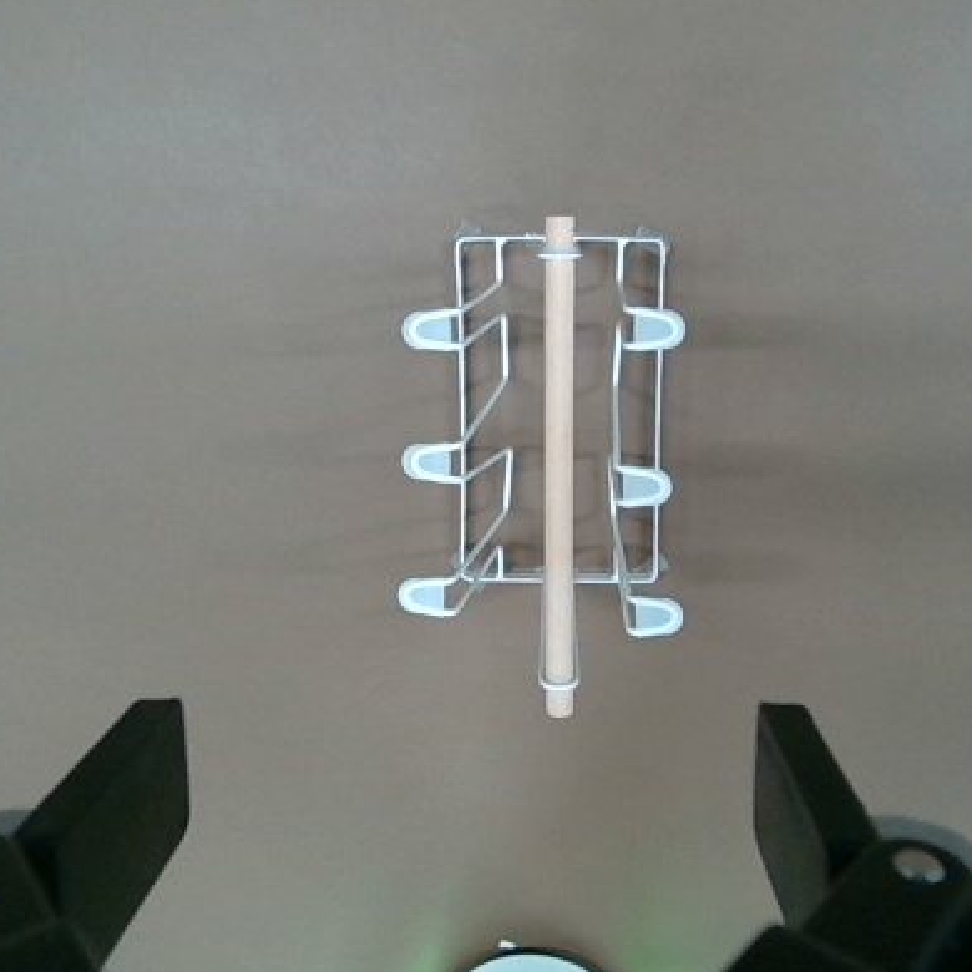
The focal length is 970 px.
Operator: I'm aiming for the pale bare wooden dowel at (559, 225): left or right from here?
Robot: The pale bare wooden dowel at (559, 225)? right.
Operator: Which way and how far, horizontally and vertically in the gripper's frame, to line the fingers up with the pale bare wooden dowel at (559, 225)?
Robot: It's 2.3 cm to the right and 11.6 cm up in the gripper's frame.
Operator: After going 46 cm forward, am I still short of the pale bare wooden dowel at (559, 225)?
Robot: no
